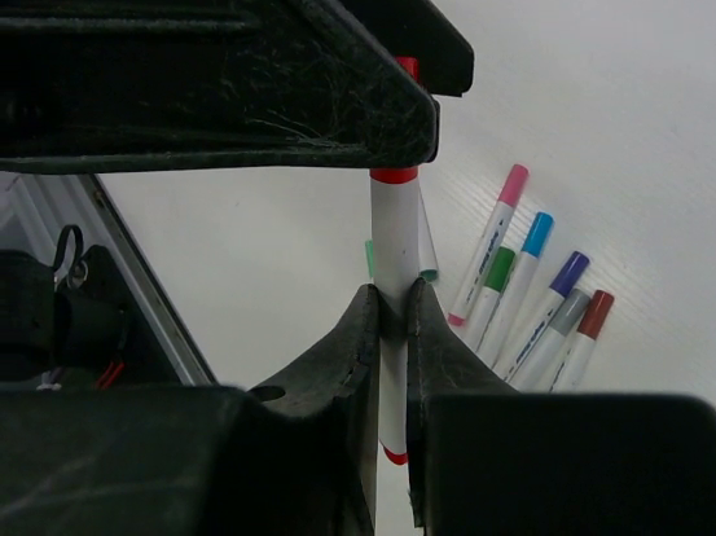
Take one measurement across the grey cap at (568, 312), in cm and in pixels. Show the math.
Physical size ≈ 3.0 cm
Edges: (557, 330), (583, 292)
Size in pixels = √((583 − 557)² + (330 − 292)²) = 46 px
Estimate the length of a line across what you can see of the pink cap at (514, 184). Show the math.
Physical size ≈ 2.9 cm
Edges: (506, 203), (523, 166)
Size in pixels = √((523 − 506)² + (203 − 166)²) = 41 px
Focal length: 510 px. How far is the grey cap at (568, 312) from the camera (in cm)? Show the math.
Distance from the camera = focal length × physical size / size in pixels = 510 × 3.0 / 46 = 33.3 cm
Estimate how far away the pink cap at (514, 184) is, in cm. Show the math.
Distance from the camera = focal length × physical size / size in pixels = 510 × 2.9 / 41 = 36.1 cm
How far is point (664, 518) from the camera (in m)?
0.03
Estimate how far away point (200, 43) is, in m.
0.09
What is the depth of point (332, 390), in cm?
7.5
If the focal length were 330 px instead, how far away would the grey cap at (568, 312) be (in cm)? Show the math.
Distance from the camera = focal length × physical size / size in pixels = 330 × 3.0 / 46 = 21.5 cm
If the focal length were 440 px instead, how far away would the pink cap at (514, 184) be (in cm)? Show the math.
Distance from the camera = focal length × physical size / size in pixels = 440 × 2.9 / 41 = 31.1 cm
